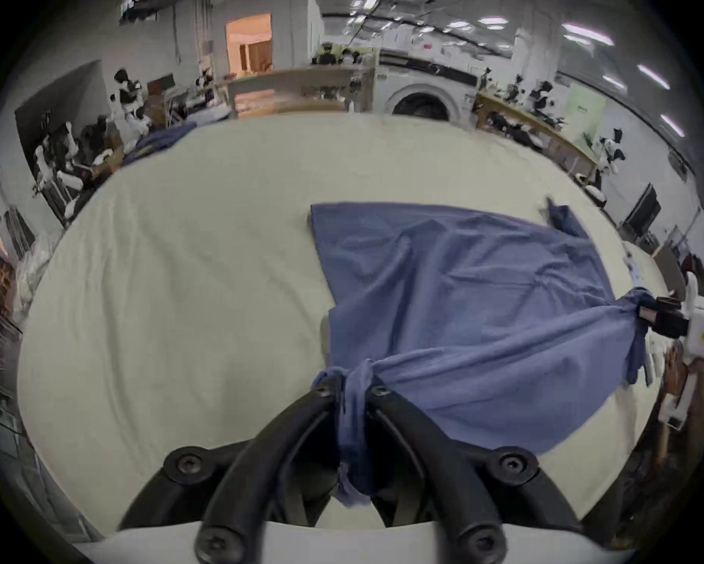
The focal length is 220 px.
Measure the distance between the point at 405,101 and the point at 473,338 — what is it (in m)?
1.272

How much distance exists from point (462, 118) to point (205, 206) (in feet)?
4.563

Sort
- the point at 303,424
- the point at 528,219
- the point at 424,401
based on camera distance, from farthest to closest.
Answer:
the point at 528,219 > the point at 424,401 > the point at 303,424

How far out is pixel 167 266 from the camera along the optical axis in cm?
20.1

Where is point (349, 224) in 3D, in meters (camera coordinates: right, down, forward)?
(-0.003, -0.067, 0.247)

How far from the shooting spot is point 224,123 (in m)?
0.560

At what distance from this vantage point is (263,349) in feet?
0.542

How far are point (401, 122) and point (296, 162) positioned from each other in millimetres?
473

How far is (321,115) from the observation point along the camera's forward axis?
0.582m

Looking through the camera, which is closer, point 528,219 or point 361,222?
point 361,222

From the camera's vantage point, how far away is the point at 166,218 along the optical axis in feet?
0.813

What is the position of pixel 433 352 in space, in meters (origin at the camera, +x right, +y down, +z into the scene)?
(0.064, 0.056, 0.160)

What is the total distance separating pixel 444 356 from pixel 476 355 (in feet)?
0.095

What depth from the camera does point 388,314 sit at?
18.5 cm

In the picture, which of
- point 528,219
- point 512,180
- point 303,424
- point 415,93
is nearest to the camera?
point 303,424

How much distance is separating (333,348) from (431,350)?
0.077m

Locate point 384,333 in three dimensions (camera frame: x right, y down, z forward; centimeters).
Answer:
(2.7, 4.3, 17.5)

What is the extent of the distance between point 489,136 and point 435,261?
85.3 centimetres

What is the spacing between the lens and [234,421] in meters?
0.130

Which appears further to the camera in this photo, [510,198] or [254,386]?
[510,198]

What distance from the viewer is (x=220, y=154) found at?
14.86 inches

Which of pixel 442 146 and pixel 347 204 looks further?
pixel 442 146

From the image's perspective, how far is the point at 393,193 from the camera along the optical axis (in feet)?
0.990
